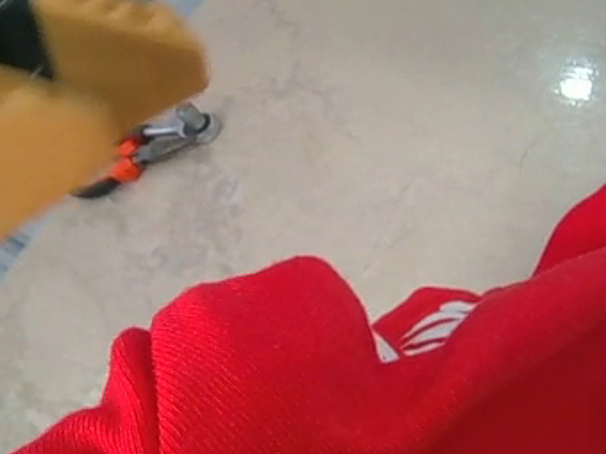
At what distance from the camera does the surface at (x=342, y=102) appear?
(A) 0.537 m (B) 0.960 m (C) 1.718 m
A
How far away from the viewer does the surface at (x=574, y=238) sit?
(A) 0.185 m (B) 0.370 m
B
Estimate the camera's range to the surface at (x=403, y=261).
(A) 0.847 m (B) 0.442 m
B
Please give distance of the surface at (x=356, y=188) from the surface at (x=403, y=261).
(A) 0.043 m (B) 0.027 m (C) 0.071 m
C
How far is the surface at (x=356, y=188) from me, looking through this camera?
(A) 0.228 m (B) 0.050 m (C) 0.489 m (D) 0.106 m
C
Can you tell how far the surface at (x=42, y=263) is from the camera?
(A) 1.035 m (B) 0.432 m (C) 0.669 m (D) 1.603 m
C
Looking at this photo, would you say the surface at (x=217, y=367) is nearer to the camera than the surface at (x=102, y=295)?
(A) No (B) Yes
B
